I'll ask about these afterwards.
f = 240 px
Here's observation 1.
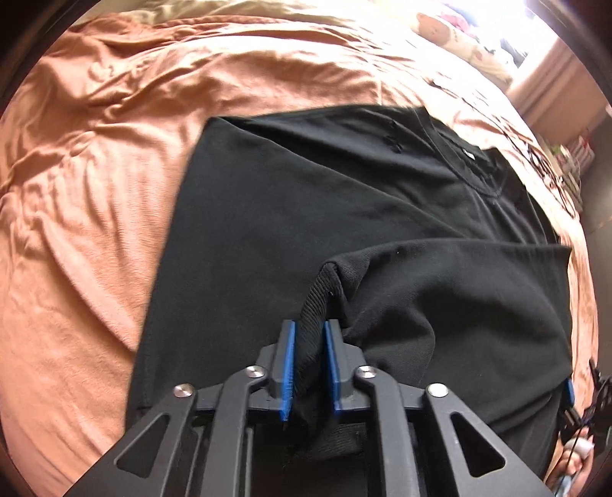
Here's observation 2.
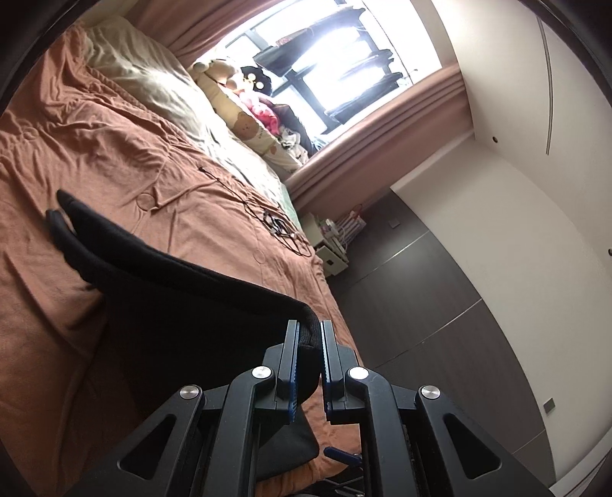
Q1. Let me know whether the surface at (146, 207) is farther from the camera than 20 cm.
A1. yes

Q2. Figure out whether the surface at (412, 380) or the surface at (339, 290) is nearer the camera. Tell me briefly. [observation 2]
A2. Should be the surface at (412, 380).

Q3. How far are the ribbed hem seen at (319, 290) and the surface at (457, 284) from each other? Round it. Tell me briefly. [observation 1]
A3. It's about 12 cm.

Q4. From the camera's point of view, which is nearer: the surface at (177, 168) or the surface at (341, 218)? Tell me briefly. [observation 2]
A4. Closer: the surface at (177, 168)

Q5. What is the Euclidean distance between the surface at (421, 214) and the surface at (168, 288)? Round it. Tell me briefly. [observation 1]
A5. I get 22 cm.

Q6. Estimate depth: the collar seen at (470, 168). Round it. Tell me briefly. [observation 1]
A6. 23 cm or so.

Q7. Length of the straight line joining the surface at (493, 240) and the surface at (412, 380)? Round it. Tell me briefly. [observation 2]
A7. ~125 cm

